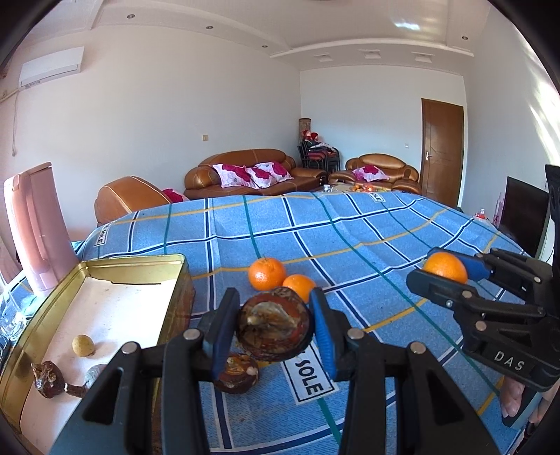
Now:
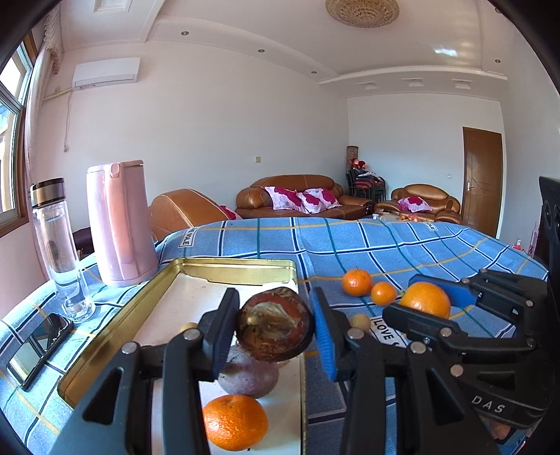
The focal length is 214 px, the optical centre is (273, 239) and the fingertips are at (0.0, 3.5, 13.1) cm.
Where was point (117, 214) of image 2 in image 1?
[23, 226]
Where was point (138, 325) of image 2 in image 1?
[49, 337]
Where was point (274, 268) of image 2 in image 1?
[167, 264]
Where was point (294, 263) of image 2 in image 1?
[185, 256]
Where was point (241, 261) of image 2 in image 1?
[137, 259]
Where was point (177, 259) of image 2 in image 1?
[81, 263]
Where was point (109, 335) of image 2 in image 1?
[24, 347]
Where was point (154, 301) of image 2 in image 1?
[62, 310]
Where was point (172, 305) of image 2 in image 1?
[77, 313]
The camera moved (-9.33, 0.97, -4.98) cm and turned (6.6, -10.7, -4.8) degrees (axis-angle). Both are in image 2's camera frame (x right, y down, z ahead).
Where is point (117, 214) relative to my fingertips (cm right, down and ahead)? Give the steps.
In image 1: (23, 226)
Lens distortion: too large to triangulate
Depth ≈ 25.3 cm
Right of the camera ≈ -23.0 cm
Down from the camera ≈ -3.7 cm
Offset = (right, down, depth) - fingertips = (-23.0, -3.7, 25.3) - (0.0, 3.5, 13.1) = (-23.0, -7.2, 12.2) cm
If I closed now, would that point be between the fingertips? no
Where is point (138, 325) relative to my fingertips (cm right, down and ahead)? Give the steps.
In image 1: (49, 337)
Lens distortion: too large to triangulate
Depth ≈ 21.1 cm
Right of the camera ≈ -16.8 cm
Down from the camera ≈ 10.6 cm
Offset = (right, down, depth) - fingertips = (-16.8, 10.6, 21.1) - (0.0, 3.5, 13.1) = (-16.8, 7.1, 8.0) cm
If I closed now, would that point be between the fingertips? no
